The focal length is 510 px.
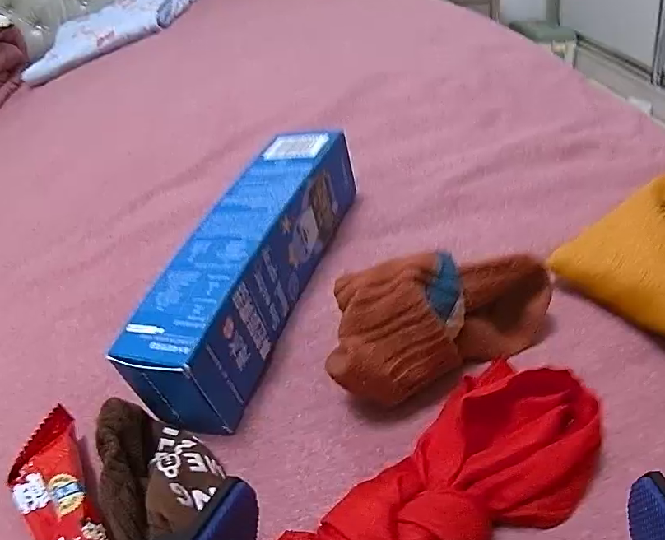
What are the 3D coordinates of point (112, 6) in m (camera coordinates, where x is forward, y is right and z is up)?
(1.398, -0.765, 0.876)

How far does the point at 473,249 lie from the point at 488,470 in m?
0.14

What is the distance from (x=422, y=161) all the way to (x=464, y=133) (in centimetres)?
5.1

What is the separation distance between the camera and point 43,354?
0.917 ft

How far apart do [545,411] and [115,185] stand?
410mm

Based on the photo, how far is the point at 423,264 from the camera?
0.18m

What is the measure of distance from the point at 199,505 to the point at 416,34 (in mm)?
606

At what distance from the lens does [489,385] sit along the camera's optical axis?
15.6 centimetres

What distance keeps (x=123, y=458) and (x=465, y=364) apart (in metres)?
0.14

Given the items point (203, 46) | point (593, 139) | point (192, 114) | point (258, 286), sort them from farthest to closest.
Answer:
1. point (203, 46)
2. point (192, 114)
3. point (593, 139)
4. point (258, 286)

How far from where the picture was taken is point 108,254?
342mm

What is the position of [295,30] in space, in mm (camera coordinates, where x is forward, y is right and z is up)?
(736, -73, 377)

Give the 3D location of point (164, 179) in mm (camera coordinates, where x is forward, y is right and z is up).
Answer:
(408, -143, 78)

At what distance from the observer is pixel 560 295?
8.69 inches

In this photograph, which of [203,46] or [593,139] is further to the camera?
[203,46]

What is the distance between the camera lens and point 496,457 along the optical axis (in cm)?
14.6

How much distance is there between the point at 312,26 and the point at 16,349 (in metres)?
0.63

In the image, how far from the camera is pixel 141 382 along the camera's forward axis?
0.19 meters

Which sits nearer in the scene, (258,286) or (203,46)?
(258,286)

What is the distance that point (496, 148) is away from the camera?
337 mm

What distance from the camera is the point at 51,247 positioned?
1.252 feet

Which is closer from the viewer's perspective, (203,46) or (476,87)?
(476,87)

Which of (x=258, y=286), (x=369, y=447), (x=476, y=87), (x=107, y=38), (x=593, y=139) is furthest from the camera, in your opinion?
(x=107, y=38)
